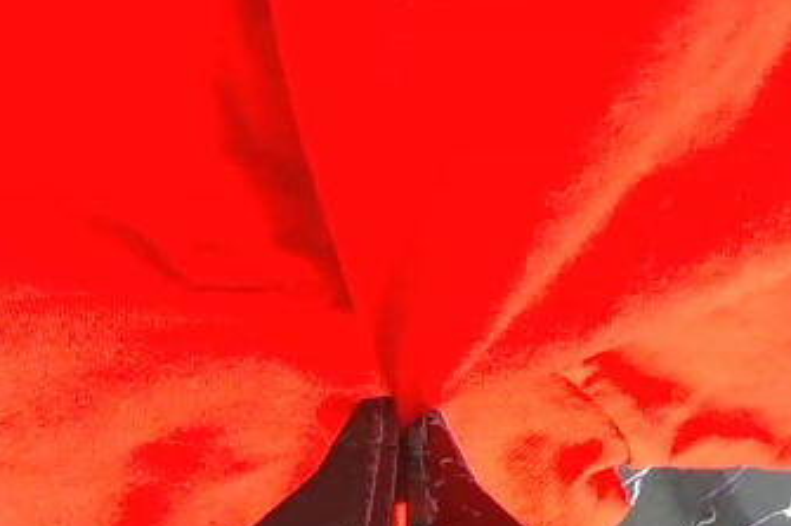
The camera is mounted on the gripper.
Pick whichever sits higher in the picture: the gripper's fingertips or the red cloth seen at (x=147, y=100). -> The red cloth seen at (x=147, y=100)
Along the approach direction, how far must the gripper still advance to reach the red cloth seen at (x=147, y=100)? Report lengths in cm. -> About 2.7 cm
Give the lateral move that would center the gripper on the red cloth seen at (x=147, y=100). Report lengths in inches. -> 1.5 in left
